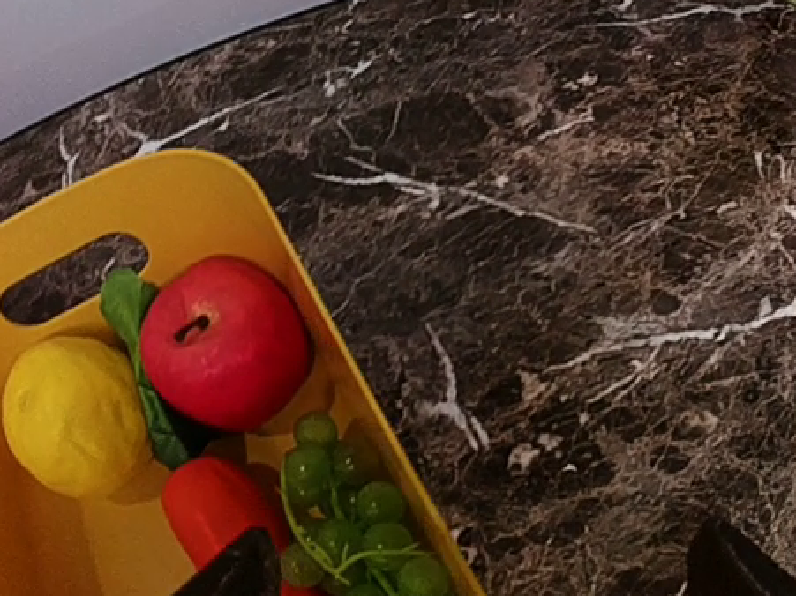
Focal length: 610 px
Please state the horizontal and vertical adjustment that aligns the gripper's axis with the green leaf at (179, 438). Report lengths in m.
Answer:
Left by 0.133 meters and down by 0.091 meters.
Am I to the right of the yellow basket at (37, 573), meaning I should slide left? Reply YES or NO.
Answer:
YES.
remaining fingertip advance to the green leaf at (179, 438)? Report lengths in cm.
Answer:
11.7 centimeters.
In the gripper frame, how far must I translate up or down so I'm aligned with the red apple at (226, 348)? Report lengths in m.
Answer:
Down by 0.044 meters.
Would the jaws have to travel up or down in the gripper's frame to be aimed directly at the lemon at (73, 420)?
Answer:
Down.
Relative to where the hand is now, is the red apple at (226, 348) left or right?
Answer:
Left.
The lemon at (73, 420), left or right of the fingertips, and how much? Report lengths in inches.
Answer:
Left by 6.6 inches.
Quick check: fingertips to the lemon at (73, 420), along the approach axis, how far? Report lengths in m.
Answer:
0.093 meters.
